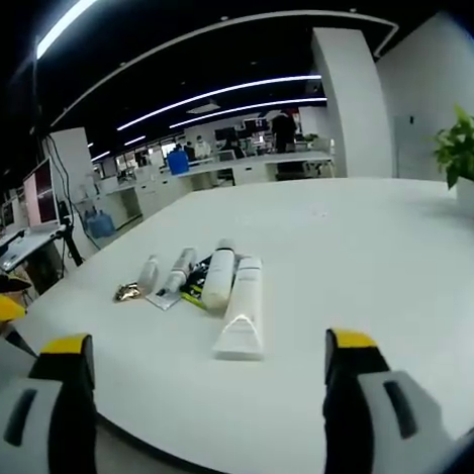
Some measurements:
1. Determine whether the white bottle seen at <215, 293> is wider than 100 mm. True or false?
false
